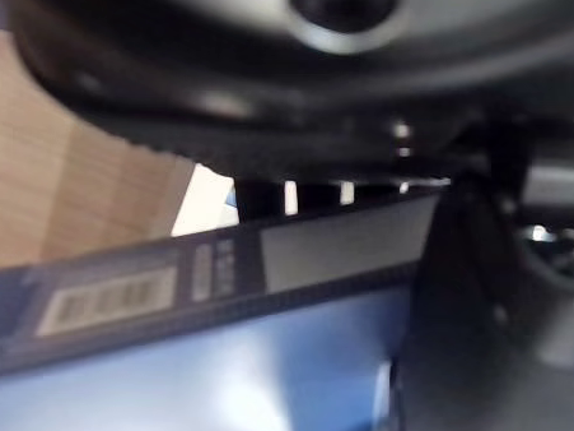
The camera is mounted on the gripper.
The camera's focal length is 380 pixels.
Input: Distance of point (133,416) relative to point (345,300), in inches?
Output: approximately 2.2 inches
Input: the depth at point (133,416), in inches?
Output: approximately 3.4 inches
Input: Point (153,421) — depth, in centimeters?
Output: approximately 8.9 centimeters
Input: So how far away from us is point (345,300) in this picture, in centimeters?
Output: approximately 7.4 centimeters
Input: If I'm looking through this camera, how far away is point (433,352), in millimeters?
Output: approximately 62 millimeters
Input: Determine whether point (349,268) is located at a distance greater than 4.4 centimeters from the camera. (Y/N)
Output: Y
